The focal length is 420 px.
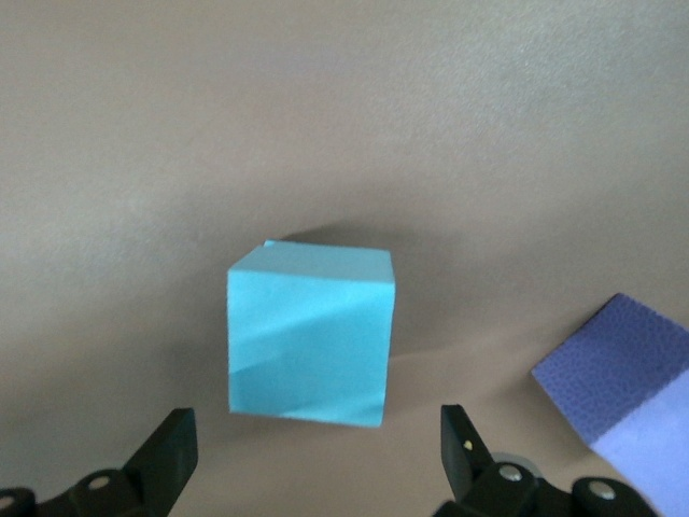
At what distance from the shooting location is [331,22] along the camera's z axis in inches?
7.15

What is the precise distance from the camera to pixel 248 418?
231mm

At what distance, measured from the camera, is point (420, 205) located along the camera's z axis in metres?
0.198

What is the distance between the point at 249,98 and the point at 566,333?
193 mm

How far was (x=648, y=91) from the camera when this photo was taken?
18.0 centimetres

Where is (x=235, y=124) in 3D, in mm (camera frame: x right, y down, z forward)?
(-52, -64, 195)

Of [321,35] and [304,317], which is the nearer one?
[304,317]

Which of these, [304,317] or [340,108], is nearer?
[304,317]

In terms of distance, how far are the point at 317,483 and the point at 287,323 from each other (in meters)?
0.133

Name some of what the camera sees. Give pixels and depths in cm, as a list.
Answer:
- light blue foam cube (310,332): 15.7 cm

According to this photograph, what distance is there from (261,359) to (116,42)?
0.159 m

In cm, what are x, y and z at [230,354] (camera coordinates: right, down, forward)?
(-4.5, 3.7, 16.1)

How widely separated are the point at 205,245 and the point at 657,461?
21.6 centimetres

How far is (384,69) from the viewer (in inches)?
7.27

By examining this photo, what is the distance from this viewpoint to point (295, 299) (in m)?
0.154

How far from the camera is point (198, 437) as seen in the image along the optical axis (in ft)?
0.774

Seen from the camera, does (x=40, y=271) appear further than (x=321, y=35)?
Yes

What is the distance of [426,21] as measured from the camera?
17.9cm
